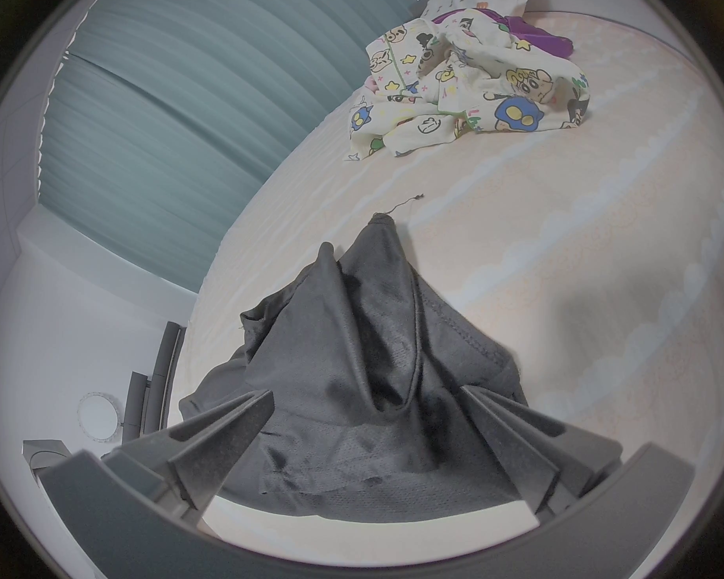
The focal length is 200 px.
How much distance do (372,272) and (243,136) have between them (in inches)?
64.48

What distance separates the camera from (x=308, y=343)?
0.477 feet

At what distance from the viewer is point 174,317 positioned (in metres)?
1.771

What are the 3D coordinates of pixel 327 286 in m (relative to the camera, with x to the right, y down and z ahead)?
(-0.027, -0.002, 0.157)

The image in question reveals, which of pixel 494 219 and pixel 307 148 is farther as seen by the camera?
pixel 307 148

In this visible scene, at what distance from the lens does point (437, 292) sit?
0.410 feet

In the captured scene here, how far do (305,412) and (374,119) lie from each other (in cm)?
30.4

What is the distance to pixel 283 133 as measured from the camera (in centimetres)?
113.7

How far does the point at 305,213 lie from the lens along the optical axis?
0.328 m

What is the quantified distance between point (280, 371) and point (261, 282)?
0.752 feet

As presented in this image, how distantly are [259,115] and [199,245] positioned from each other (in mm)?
1374

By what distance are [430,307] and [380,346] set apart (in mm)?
39

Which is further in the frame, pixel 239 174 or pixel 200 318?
pixel 239 174

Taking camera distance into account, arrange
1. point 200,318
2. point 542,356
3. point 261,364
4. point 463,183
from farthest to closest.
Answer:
1. point 200,318
2. point 261,364
3. point 463,183
4. point 542,356

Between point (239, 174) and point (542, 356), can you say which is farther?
point (239, 174)

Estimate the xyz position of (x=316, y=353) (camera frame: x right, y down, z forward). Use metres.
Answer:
(-0.030, 0.043, 0.130)

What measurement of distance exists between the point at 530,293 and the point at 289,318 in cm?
18.2

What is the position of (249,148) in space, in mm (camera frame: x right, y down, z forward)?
(-800, -1007, 1161)

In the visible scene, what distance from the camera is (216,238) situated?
5.524 ft

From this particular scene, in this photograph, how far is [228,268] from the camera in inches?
24.35

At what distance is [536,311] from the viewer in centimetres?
8.3

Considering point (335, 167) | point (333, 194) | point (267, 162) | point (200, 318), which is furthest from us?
point (267, 162)

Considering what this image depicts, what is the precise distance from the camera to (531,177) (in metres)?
0.106
